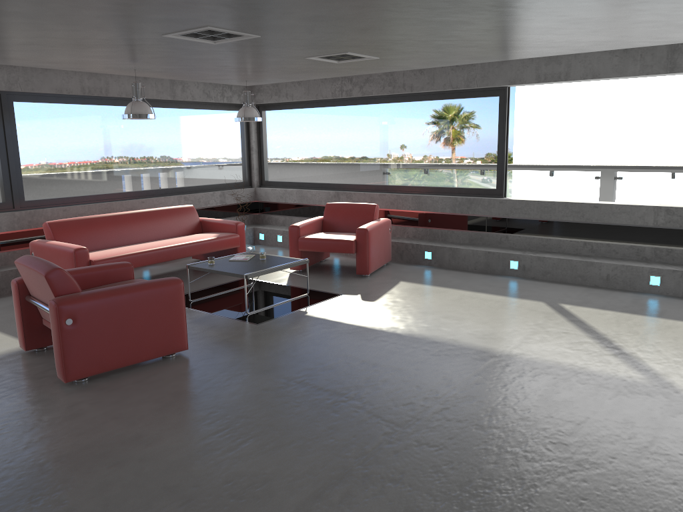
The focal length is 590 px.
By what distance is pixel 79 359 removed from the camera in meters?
4.43

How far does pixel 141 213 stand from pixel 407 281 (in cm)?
375

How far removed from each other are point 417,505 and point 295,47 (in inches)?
165

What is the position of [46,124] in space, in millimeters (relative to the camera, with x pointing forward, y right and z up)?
(7871, -3927, 1753)

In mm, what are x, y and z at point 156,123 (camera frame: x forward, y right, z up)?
(9229, -2888, 2076)

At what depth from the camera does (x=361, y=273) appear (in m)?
7.81

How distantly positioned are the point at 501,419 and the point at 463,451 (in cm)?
52

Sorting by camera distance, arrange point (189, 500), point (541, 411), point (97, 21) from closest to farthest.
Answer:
point (189, 500)
point (541, 411)
point (97, 21)

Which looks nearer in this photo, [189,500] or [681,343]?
[189,500]

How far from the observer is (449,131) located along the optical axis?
859 centimetres

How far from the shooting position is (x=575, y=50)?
6.00 metres

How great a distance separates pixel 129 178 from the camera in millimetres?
8939

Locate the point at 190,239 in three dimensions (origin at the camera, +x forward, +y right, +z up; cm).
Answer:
(794, -203, 23)

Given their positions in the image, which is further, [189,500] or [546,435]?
[546,435]

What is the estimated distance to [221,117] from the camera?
33.7 ft

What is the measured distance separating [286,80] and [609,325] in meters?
5.36

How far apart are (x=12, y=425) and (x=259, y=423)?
161cm

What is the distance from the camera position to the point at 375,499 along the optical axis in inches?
117

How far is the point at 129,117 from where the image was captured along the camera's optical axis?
6864mm

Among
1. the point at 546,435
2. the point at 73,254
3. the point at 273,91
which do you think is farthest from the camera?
the point at 273,91

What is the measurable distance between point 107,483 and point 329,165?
7447 mm

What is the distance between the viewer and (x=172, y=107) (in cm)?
937

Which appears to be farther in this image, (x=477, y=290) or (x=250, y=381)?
(x=477, y=290)
